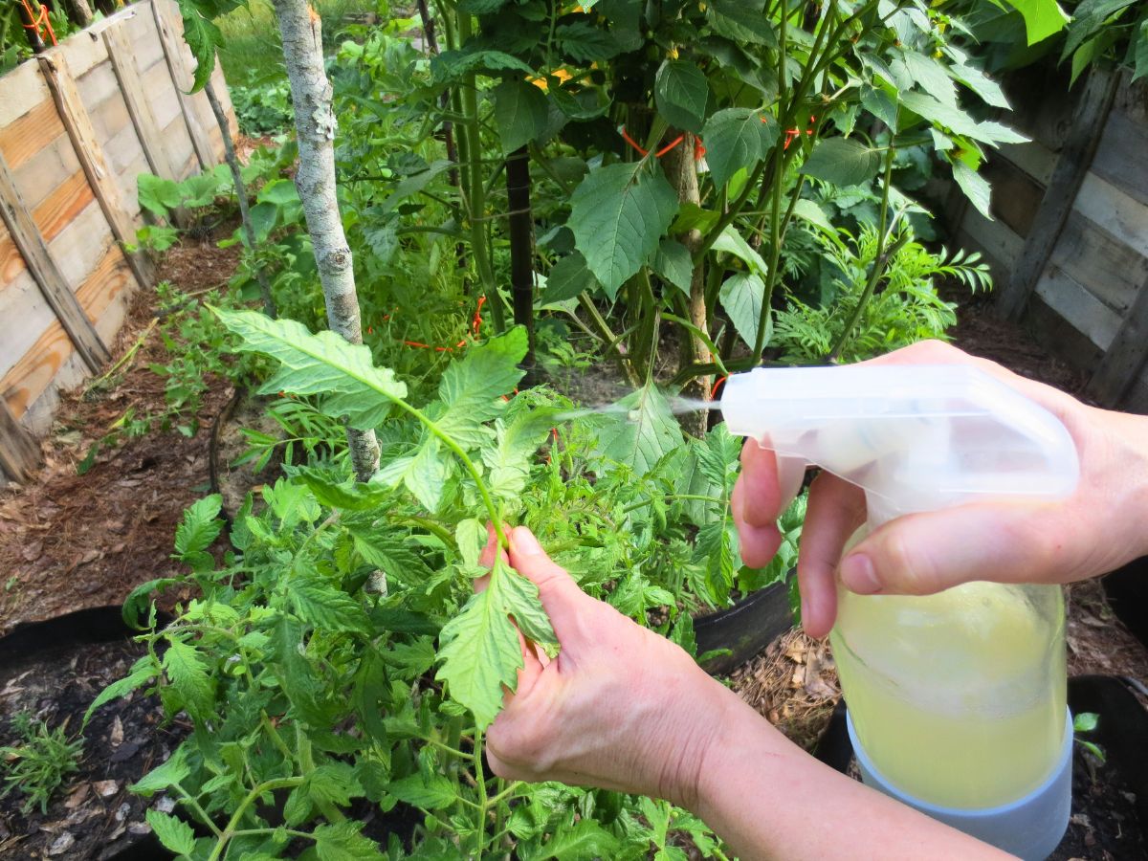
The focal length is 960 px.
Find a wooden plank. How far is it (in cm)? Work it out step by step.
Location: (1060, 193)
Edges: (1006, 317), (1108, 74)
Size in the image = sqrt((1108 - 1006)^2 + (317 - 74)^2) = 264 px
Real size: about 66.3 cm
Depth = focal length * real size / size in the image = 960 * 66.3 / 264 = 241.1 cm
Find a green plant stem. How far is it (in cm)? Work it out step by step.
Location: (477, 185)
Edges: (459, 11), (498, 332)
Size in the image = sqrt((498 - 459)^2 + (332 - 11)^2) = 323 px
Real size: about 49.8 cm
Depth = focal length * real size / size in the image = 960 * 49.8 / 323 = 148.0 cm
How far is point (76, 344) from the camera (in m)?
2.37
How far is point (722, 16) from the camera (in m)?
1.17
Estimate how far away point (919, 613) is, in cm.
87.2
